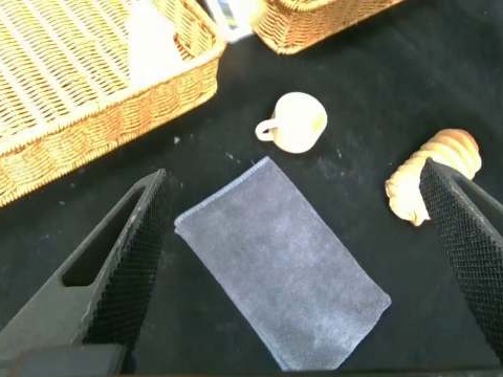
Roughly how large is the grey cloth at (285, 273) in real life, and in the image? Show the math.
Physical span ≈ 17.8 cm
Edge pixels: (217, 192), (351, 351)
Span in the image = sqrt((351 - 217)^2 + (351 - 192)^2) = 208 px
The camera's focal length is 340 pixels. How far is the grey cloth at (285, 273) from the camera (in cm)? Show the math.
Depth = focal length * physical span / span in the image = 340 * 17.8 / 208 = 29.1 cm
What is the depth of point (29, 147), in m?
0.242
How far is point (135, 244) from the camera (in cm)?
8.8
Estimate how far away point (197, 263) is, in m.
0.290
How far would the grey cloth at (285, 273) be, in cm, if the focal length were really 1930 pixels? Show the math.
Depth = focal length * physical span / span in the image = 1930 * 17.8 / 208 = 165.2 cm
